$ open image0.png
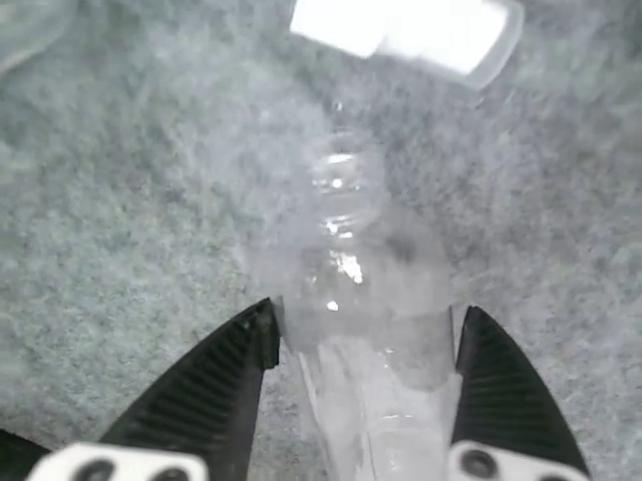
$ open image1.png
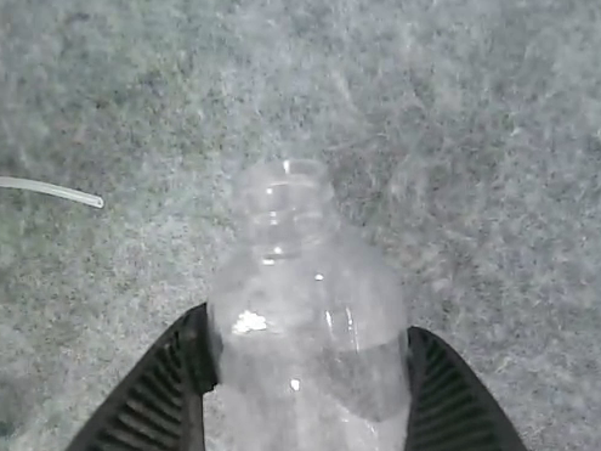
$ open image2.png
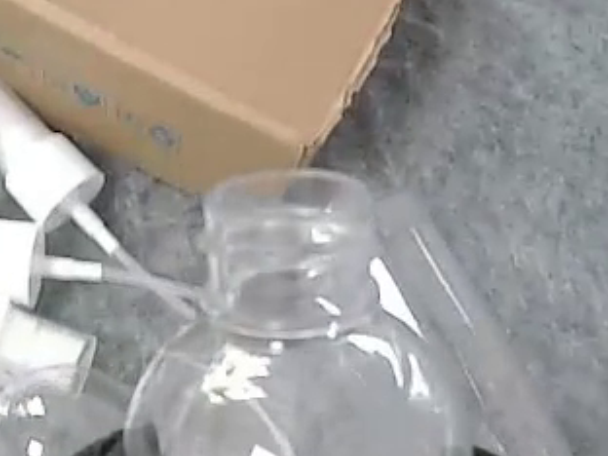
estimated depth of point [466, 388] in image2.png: 26.8 centimetres
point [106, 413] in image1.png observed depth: 9.5 centimetres
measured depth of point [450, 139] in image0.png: 11.7 centimetres
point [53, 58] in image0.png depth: 10.9 centimetres
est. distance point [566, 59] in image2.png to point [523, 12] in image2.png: 2.5 centimetres
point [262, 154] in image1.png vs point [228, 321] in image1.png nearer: Point [228, 321] in image1.png
